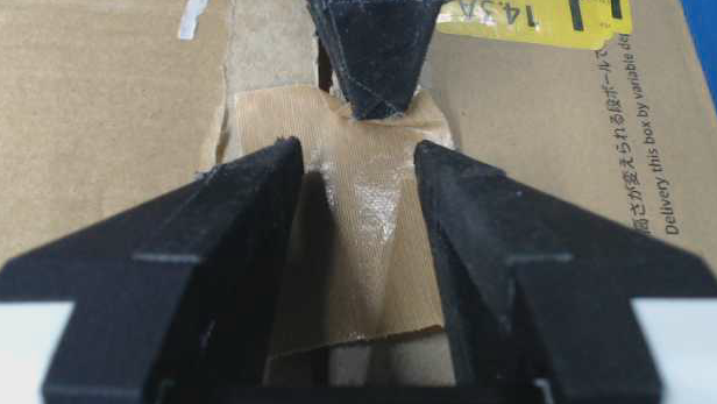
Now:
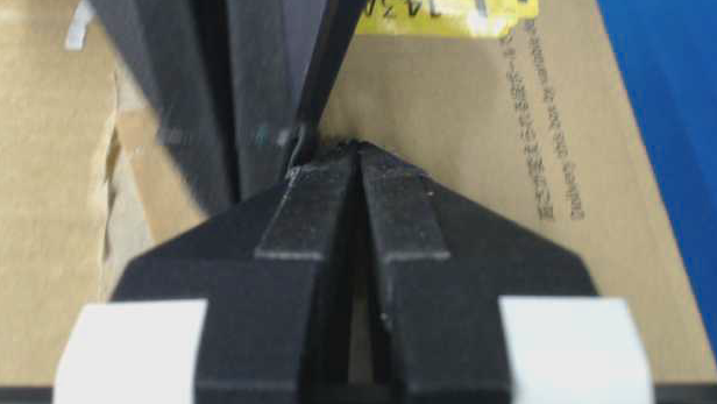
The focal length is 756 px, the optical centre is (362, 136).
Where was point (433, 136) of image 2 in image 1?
[530, 144]
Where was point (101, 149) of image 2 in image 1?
[212, 137]
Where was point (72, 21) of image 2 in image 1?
[184, 12]
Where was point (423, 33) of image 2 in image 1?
[520, 40]
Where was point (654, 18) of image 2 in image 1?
out of view
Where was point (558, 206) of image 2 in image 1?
[653, 220]
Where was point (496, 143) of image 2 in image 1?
[591, 154]
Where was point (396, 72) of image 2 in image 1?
[494, 79]
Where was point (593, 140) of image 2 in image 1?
[686, 157]
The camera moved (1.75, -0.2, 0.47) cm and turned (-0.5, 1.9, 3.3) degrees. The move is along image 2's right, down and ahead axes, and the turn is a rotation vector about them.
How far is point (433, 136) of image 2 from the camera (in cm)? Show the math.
In image 1: (530, 144)
Lens distortion: small
Corrected for the turn = (530, 144) rotated by (0.5, -1.9, -3.3) degrees = (504, 128)
Disparity in x = 504 - 433 = 71 px
Pixels from centre = 504 - 362 = 142 px
Depth = (focal length * move right - pixels from centre * move ahead) / disparity = (756 * 1.75 - 142 * 0.47) / 71 = (1323 - 66.74) / 71 = 1256.26 / 71 = 17.7 cm
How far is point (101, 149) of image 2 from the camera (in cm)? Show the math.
In image 1: (212, 137)
Lens distortion: small
Corrected for the turn = (212, 137) rotated by (0.5, -1.9, -3.3) degrees = (186, 140)
Disparity in x = 186 - 101 = 85 px
Pixels from centre = 186 - 362 = -176 px
Depth = (focal length * move right - pixels from centre * move ahead) / disparity = (756 * 1.75 - (-176) * 0.47) / 85 = (1323 - (-82.72)) / 85 = 1405.72 / 85 = 16.5 cm
